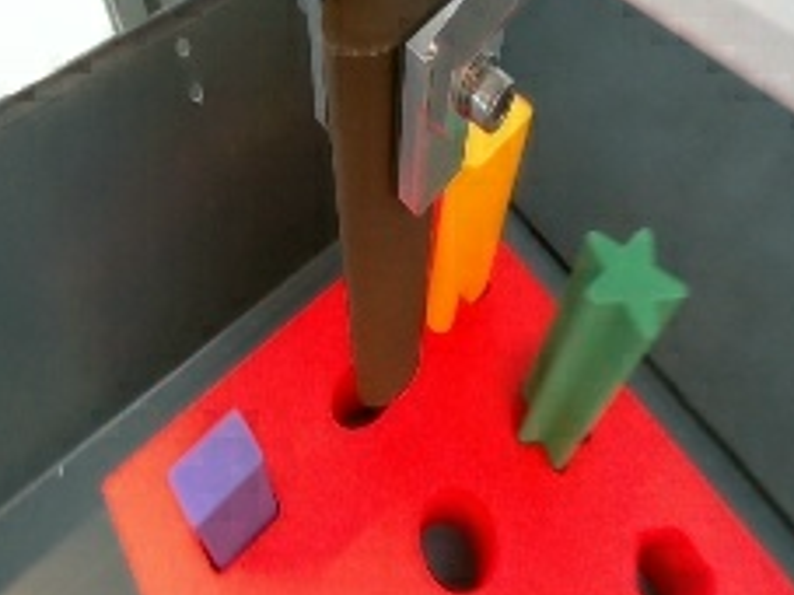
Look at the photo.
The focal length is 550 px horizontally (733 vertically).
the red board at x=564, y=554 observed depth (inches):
9.6
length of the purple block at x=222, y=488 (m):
0.047
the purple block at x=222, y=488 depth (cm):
20.7
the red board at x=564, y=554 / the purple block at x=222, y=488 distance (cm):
15.4
